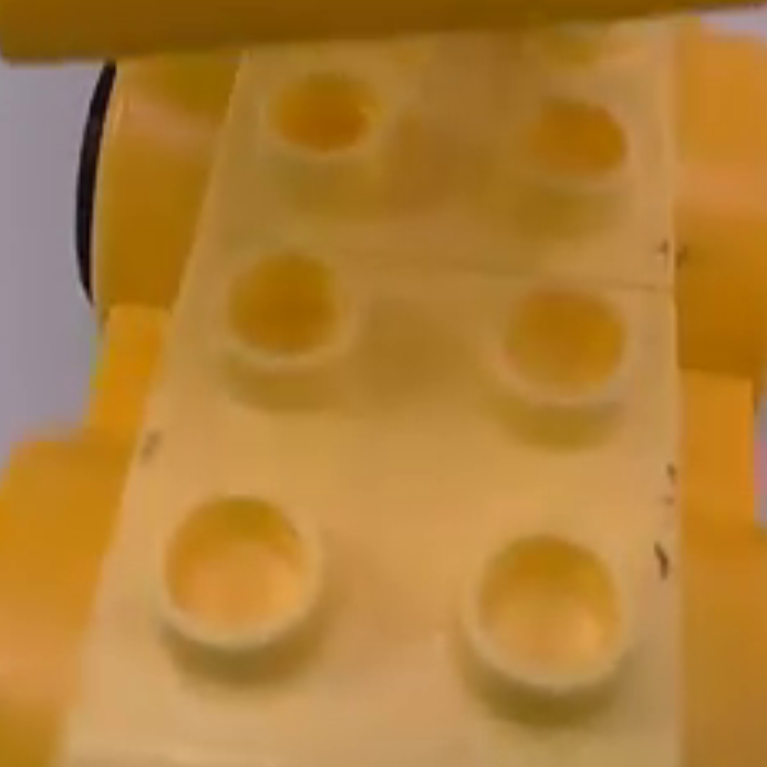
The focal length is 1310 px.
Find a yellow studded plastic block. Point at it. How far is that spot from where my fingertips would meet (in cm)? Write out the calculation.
Where the fingertips would meet: pixel (395, 668), depth: about 9.5 cm
Yellow studded plastic block: pixel (376, 722), depth: about 5.9 cm
Ahead = object depth - fingertip depth = 5.9 - 9.5 = -3.6 cm
Right of the fingertips: about -0.1 cm
Down from the fingertips: about -1.1 cm
Distance = sqrt(ahead^2 + right^2 + down^2) = sqrt((-3.6)^2 + (-0.1)^2 + (-1.1)^2) = 3.8 cm
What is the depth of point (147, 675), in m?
0.060
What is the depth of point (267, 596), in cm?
6.3
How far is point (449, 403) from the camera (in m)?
0.069
